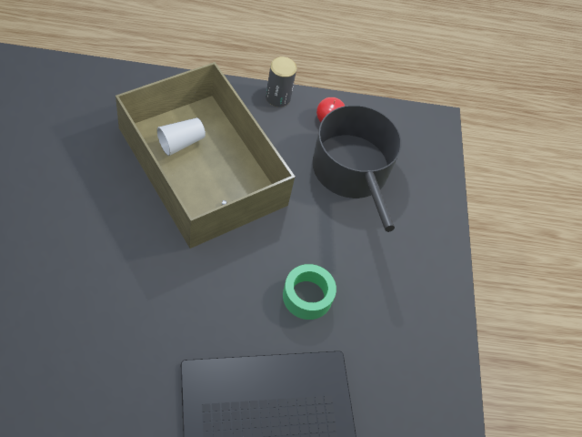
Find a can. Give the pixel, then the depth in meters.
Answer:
(280, 81), 1.810 meters

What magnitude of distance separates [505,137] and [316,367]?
1.671 meters

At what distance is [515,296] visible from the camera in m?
2.478

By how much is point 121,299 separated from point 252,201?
35.2 cm

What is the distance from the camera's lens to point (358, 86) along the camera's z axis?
9.485ft

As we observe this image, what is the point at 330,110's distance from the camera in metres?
1.828

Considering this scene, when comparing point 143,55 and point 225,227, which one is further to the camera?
point 143,55

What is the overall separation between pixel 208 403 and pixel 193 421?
1.77 inches

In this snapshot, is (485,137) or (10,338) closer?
(10,338)

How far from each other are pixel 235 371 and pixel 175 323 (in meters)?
0.167

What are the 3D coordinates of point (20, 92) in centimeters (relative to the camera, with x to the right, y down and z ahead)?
(-67.0, -31.2, 181.0)

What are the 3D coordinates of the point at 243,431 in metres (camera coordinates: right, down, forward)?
(-0.093, 0.417, 1.428)

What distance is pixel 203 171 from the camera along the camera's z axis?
5.753ft

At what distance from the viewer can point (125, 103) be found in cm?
172.3

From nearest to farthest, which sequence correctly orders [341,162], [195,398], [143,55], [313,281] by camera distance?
1. [195,398]
2. [313,281]
3. [341,162]
4. [143,55]

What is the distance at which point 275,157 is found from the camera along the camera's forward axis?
5.518 ft

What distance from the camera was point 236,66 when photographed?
2.861 metres

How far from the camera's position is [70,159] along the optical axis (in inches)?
67.89
